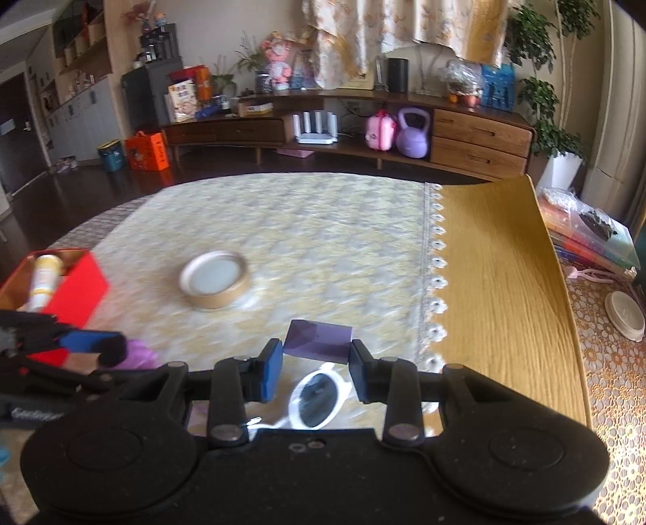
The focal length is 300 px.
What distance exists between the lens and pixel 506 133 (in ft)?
3.62

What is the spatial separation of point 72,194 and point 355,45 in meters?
2.78

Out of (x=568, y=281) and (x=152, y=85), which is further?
(x=152, y=85)

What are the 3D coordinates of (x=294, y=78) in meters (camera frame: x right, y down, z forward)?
(-0.149, -1.295, 1.662)

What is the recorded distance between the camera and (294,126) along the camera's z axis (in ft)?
5.52

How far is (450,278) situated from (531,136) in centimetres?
130.5

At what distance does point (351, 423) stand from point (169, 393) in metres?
0.17

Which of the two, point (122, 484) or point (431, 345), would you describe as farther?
point (431, 345)

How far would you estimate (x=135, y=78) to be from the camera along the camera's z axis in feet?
5.75

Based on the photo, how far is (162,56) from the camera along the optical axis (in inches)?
69.89

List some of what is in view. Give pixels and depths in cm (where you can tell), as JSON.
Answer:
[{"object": "red box", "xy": [76, 291], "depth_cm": 28.0}, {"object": "white-and-yellow bottle", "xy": [44, 278]}, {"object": "flat purple block", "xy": [318, 338], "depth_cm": 14.8}, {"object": "white dish", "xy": [625, 315]}]

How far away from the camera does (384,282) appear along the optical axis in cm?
31.9

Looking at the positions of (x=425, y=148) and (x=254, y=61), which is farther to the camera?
(x=254, y=61)

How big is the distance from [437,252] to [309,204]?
20.8 cm

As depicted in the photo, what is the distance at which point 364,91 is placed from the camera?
1.47m

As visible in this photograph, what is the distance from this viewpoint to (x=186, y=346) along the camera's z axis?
0.27 meters

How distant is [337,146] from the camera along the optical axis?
1.65 metres

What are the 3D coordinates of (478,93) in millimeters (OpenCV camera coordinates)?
(819, -931, 1161)
